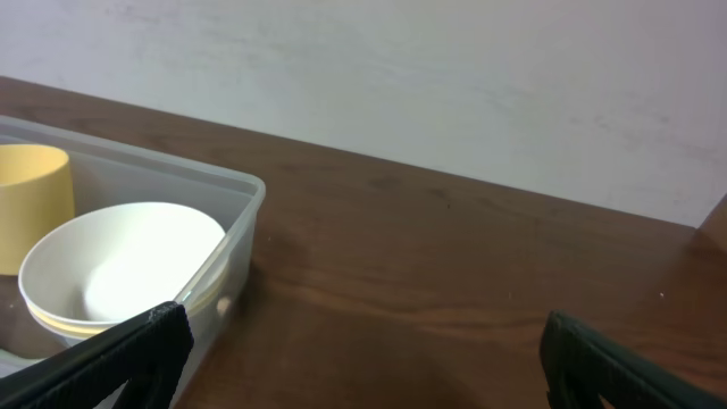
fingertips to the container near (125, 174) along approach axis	20.7cm.
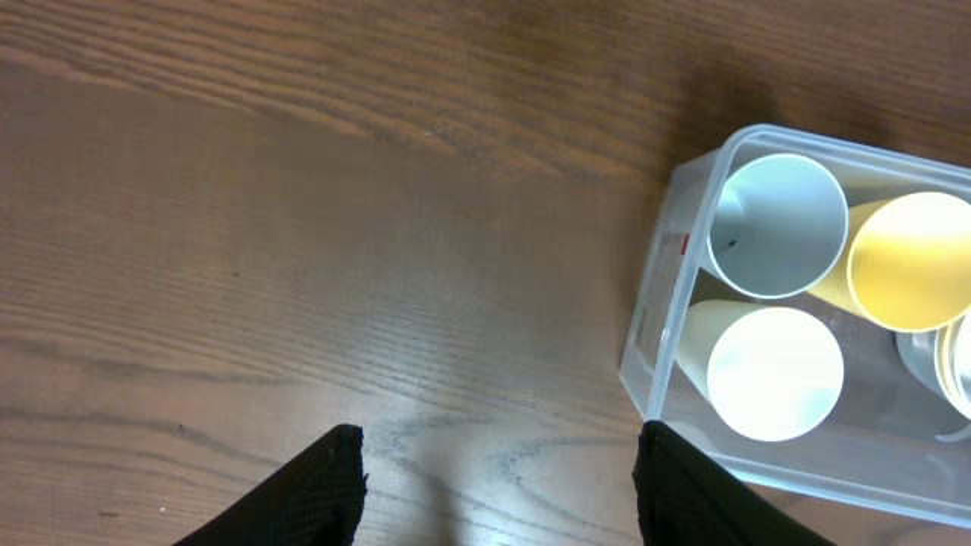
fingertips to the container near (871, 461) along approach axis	20.5cm.
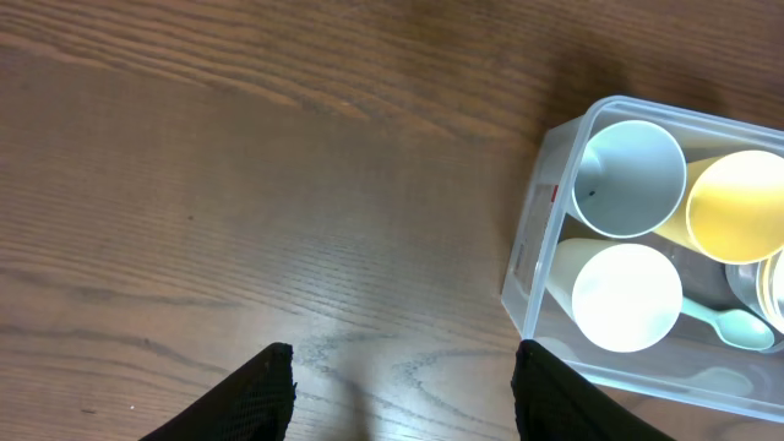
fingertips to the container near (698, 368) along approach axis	20.5cm.
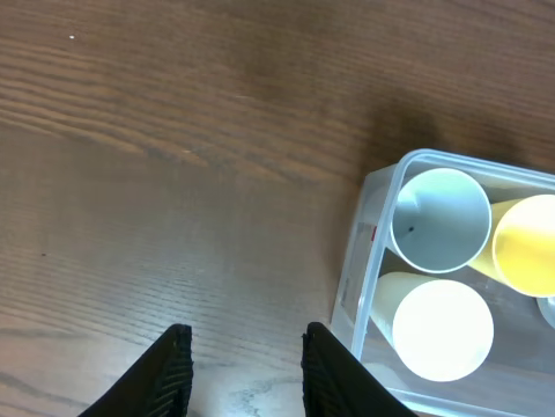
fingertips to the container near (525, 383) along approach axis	19.0cm.
